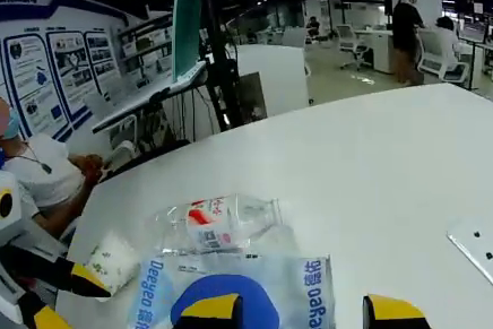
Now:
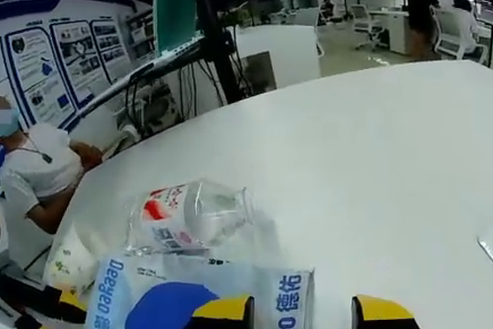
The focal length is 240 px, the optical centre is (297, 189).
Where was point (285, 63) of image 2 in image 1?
[274, 84]
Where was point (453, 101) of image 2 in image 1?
[431, 125]
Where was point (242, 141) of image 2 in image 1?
[254, 162]
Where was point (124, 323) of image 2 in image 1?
[170, 314]
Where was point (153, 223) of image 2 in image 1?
[198, 227]
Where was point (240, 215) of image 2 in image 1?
[267, 221]
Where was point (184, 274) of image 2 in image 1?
[223, 268]
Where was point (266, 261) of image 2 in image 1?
[290, 254]
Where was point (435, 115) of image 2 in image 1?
[414, 139]
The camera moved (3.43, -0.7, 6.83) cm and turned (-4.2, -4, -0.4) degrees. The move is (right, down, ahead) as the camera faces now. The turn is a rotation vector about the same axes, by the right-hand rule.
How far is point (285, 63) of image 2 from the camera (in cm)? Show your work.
Match in image 1: (274, 84)
Lens distortion: too large to triangulate
Depth by eye ≈ 172.2 cm
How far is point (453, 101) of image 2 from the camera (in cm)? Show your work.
Match in image 1: (431, 125)
Lens distortion: too large to triangulate
Depth by eye ≈ 35.0 cm
